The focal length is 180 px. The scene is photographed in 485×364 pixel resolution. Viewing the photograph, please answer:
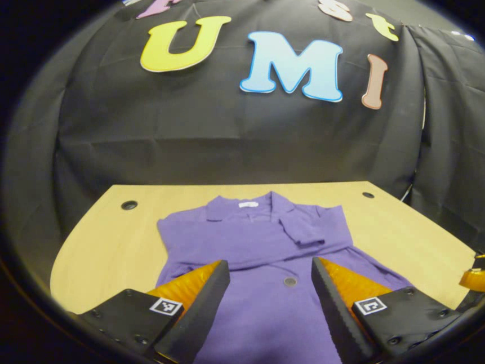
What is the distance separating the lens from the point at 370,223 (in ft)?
1.414

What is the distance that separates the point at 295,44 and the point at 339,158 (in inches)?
23.04

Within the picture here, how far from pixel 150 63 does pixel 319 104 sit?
716 millimetres

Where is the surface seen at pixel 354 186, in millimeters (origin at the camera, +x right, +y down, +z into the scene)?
(501, 27, 702)

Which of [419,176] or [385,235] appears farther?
[419,176]

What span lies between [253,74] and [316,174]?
0.532 meters

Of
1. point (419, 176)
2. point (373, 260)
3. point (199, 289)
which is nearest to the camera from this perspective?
point (199, 289)

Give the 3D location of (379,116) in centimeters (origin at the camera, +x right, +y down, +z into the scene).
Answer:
(61.8, -34.6, 59.8)

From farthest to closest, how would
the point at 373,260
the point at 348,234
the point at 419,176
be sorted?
the point at 419,176 → the point at 348,234 → the point at 373,260

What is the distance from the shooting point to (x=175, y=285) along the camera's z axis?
9.7 cm

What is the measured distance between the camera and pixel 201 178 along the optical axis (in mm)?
702

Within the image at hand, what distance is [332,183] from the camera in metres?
0.735

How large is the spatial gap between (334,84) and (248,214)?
2.052ft

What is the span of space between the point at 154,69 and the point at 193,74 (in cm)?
18.8

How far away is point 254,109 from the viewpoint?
585 millimetres

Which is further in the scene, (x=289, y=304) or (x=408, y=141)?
(x=408, y=141)

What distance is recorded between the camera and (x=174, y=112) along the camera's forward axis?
58.5cm

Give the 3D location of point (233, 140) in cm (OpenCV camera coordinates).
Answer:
(-3.5, -17.1, 63.5)

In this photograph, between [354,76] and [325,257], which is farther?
[354,76]

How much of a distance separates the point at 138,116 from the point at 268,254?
69.7 centimetres

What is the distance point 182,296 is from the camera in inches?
3.35

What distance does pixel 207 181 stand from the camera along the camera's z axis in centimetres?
71.1

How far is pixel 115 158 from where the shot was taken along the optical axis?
2.123ft
